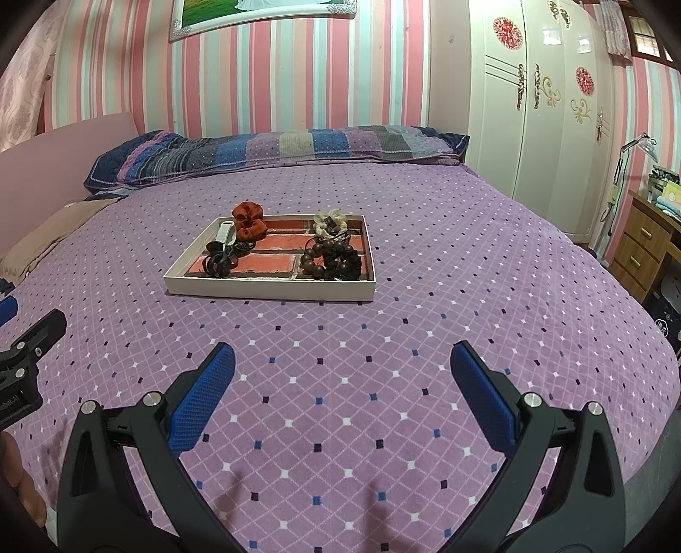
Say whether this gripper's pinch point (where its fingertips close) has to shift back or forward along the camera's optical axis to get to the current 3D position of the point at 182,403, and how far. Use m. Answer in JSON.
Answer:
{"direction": "back", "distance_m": 0.067}

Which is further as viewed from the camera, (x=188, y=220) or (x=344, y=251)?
(x=188, y=220)

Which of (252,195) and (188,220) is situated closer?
(188,220)

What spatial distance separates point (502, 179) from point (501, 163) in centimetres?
9.5

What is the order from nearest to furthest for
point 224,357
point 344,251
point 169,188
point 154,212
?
point 224,357, point 344,251, point 154,212, point 169,188

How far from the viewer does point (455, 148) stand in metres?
1.197

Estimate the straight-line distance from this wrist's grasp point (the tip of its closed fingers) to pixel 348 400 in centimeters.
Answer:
13.4

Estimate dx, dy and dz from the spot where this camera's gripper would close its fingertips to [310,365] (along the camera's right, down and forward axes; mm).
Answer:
(-32, 64, 139)

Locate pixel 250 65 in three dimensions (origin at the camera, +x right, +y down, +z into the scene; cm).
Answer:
(-61.2, -140.4, 131.1)

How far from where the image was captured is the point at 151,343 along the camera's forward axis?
0.272 m

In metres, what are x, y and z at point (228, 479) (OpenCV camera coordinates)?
(-0.096, 0.180, 0.159)

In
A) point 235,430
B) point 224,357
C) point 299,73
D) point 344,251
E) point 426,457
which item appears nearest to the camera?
point 224,357

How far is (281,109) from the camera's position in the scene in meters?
1.526

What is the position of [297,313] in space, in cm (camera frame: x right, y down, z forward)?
(-5.6, 5.6, 34.0)

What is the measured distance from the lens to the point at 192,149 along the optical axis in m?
1.147

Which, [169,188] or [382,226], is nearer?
[382,226]

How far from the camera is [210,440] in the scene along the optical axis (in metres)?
0.185

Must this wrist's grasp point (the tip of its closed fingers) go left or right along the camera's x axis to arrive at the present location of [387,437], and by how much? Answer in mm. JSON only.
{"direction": "right", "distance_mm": 40}

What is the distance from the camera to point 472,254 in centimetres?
47.1

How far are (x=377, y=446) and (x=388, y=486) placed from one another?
0.131ft

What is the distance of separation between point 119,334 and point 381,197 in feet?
2.291

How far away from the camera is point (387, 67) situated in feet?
4.560

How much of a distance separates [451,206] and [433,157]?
2.207 feet

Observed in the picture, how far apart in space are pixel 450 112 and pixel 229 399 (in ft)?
5.538

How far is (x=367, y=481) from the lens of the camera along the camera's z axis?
165 mm

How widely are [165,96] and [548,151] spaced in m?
2.689

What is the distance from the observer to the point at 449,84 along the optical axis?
1199 millimetres
